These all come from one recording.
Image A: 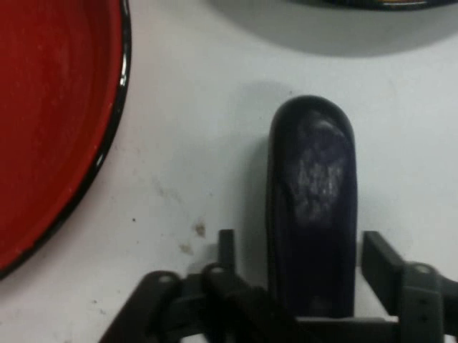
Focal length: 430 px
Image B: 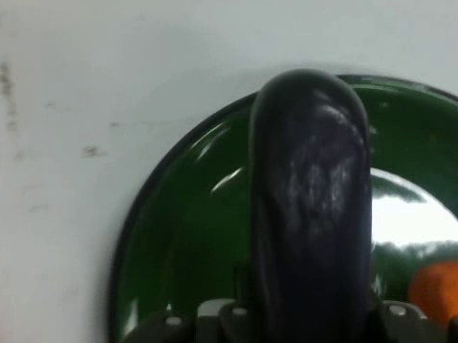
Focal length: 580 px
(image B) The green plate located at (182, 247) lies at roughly 11.2 inches from the camera.
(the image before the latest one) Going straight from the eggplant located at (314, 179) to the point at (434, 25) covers 4.6 inches.
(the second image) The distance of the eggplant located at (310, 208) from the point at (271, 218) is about 0.4 inches.
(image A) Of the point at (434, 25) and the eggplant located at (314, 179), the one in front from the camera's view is the eggplant located at (314, 179).
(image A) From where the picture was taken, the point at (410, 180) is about 8.3 inches away.
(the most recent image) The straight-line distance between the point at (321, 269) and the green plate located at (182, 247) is 5.9 inches.
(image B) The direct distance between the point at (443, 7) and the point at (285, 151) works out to 9.0 inches.
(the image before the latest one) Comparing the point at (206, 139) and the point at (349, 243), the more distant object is the point at (206, 139).
